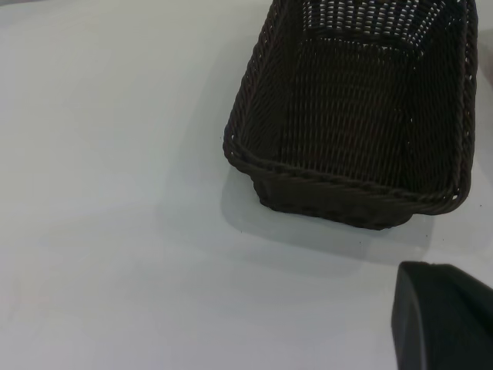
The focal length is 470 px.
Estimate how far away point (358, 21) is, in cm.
61.6
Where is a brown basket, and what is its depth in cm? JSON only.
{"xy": [350, 129], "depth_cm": 55.8}
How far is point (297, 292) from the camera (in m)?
0.474
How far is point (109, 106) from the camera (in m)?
0.591
